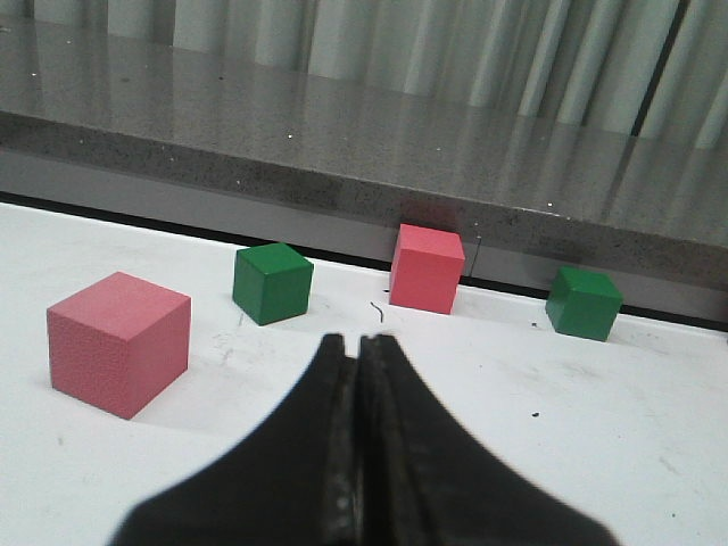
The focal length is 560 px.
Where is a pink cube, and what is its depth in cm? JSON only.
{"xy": [120, 332], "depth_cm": 32.4}
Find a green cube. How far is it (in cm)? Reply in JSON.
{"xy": [271, 287], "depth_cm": 45.0}
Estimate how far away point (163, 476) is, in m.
0.312
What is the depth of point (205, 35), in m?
1.120
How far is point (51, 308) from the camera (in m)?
0.332
